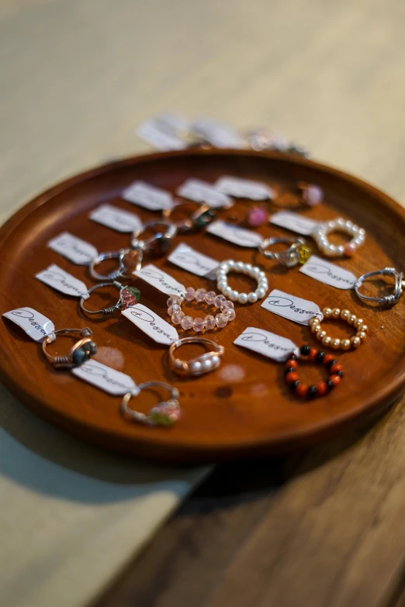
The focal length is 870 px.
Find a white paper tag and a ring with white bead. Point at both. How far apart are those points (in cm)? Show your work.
White paper tag: at (105, 378), depth ≈ 32.4 cm
Ring with white bead: at (244, 270), depth ≈ 37.5 cm
Difference across the image ≈ 6.9 cm
Depth difference = 37.5 − 32.4 = 5.1 cm
Straight-line distance = √(difference across the image² + depth difference²) = √(6.9² + 5.1²) = 8.6 cm
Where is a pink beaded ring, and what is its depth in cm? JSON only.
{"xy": [199, 321], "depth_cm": 34.6}
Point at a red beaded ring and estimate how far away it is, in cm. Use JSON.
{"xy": [322, 384], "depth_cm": 31.4}
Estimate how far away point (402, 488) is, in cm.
30.8
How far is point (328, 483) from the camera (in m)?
0.31
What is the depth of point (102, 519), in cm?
29.7
